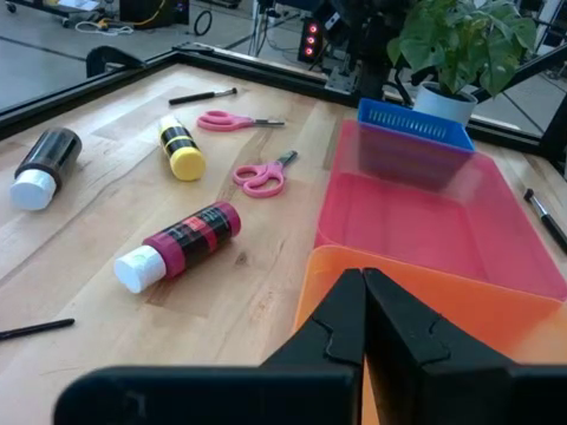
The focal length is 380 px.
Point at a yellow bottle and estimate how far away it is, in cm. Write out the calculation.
Location: (180, 148)
Opposite edges: (167, 155), (193, 141)
Size in pixels = sqrt((193 - 167)**2 + (155 - 141)**2) = 30 px
Physical size ~ 2.9 cm
Distance = focal length * physical size / size in pixels = 380 * 2.9 / 30 = 36.7 cm
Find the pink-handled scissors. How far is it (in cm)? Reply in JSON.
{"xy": [251, 176], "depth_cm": 43.2}
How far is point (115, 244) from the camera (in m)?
0.299
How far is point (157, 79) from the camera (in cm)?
62.2
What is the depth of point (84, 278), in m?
0.268
